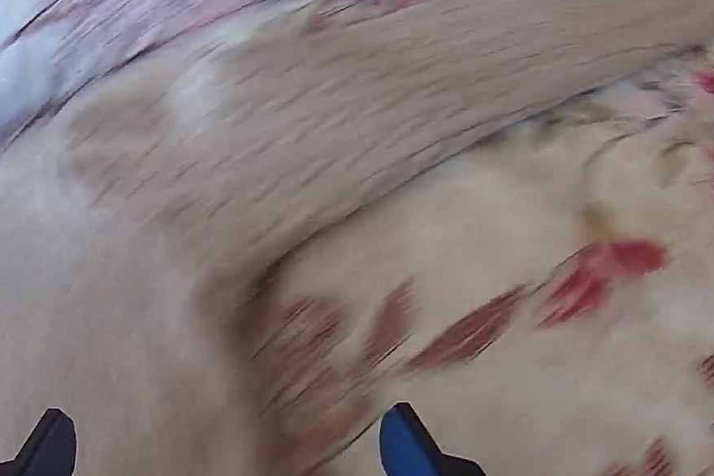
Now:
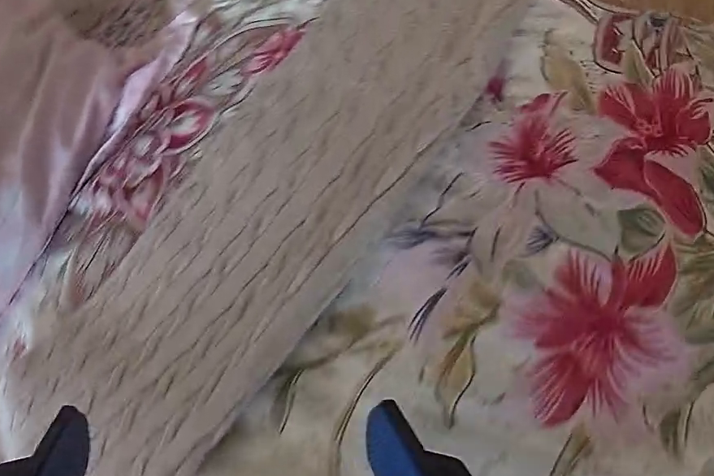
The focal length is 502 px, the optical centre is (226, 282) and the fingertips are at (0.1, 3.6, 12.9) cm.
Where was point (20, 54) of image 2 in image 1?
out of view
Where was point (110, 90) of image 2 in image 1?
out of view
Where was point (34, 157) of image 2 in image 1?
out of view
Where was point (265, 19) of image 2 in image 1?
out of view
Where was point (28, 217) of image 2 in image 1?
out of view
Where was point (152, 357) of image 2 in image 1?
[422, 70]
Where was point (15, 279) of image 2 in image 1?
out of view
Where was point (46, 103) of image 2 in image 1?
out of view
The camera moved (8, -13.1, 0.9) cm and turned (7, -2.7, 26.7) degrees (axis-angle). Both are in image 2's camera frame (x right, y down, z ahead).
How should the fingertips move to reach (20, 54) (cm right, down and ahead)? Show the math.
In image 1: out of view, so can't triangulate
Estimated depth ≈ 26.5 cm
Right of the camera ≈ -12.6 cm
Down from the camera ≈ -13.9 cm
From the fingertips = (right, down, depth) - fingertips = (-12.6, -13.9, 26.5) - (0.1, 3.6, 12.9) = (-12.7, -17.5, 13.6) cm
Is that point where the fingertips would close? no
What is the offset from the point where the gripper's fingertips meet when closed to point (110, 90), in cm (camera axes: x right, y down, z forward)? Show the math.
In image 1: out of view, so can't triangulate
Estimated depth ≈ 28.3 cm
Right of the camera ≈ -7.1 cm
Down from the camera ≈ -11.7 cm
From the fingertips = (right, down, depth) - fingertips = (-7.1, -11.7, 28.3) - (0.1, 3.6, 12.9) = (-7.2, -15.3, 15.4) cm
Is that point where the fingertips would close? no
